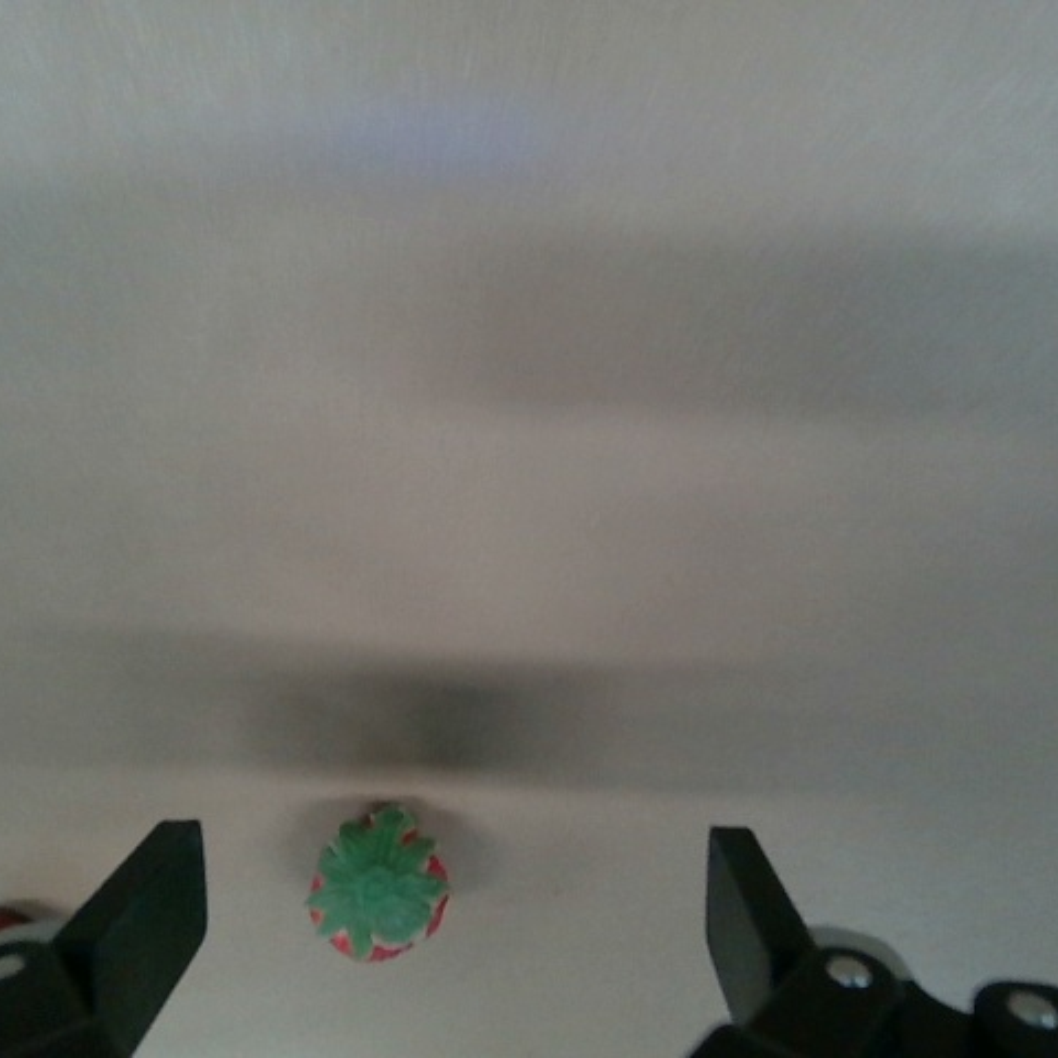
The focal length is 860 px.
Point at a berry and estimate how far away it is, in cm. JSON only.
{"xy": [382, 887], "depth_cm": 19.3}
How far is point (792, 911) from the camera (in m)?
0.118
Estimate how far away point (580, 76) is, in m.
0.142
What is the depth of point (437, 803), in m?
0.203
